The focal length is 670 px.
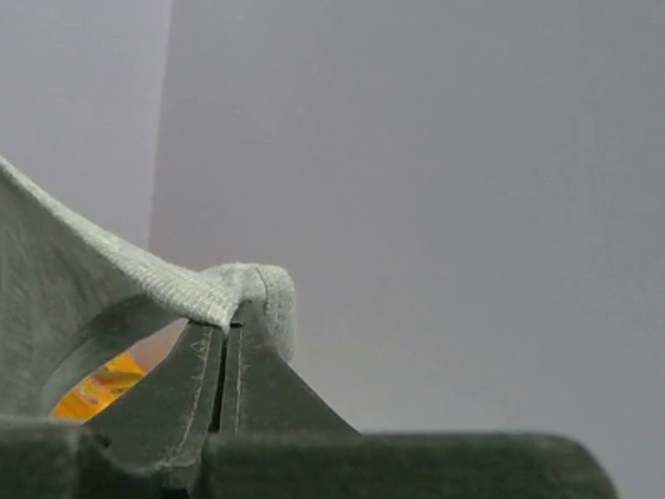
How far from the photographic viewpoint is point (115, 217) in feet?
3.52

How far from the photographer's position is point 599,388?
73.2 centimetres

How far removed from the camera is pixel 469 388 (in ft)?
2.70

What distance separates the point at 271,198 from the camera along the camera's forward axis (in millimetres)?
945

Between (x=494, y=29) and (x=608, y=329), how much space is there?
1.086 feet

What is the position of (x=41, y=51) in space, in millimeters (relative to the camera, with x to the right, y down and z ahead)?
(-398, -271, 862)

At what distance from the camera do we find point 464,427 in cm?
83.7

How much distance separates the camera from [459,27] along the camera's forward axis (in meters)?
0.73

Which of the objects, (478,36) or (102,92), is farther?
(102,92)

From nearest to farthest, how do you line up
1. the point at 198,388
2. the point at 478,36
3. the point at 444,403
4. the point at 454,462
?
the point at 454,462 → the point at 198,388 → the point at 478,36 → the point at 444,403

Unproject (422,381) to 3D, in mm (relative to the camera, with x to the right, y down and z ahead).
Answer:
(110, 165, 857)

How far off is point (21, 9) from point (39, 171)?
229 mm

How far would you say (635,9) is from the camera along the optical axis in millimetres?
626

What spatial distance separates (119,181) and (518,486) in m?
1.09

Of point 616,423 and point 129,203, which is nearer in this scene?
point 616,423

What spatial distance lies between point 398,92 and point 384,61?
41 mm

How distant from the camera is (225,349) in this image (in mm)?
111

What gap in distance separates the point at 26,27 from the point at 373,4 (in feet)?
1.50

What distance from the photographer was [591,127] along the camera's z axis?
67.8 cm

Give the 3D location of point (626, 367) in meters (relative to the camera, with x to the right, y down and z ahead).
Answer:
(0.296, 0.120, 0.712)

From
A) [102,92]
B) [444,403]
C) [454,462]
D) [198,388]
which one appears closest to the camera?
[454,462]

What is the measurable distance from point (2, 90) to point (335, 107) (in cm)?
44.5

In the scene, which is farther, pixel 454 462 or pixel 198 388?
pixel 198 388
